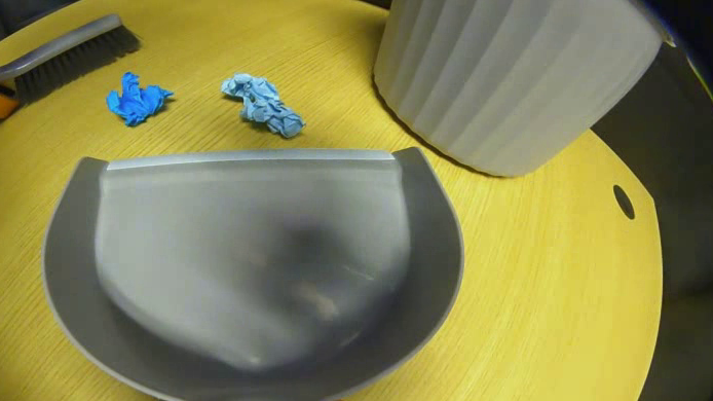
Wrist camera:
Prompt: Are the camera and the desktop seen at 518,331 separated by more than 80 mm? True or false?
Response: True.

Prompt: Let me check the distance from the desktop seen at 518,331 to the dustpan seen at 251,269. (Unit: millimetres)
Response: Approximately 177 mm.

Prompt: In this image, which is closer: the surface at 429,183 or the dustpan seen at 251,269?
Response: The dustpan seen at 251,269.

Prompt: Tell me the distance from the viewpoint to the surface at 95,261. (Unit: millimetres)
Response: Approximately 128 mm.

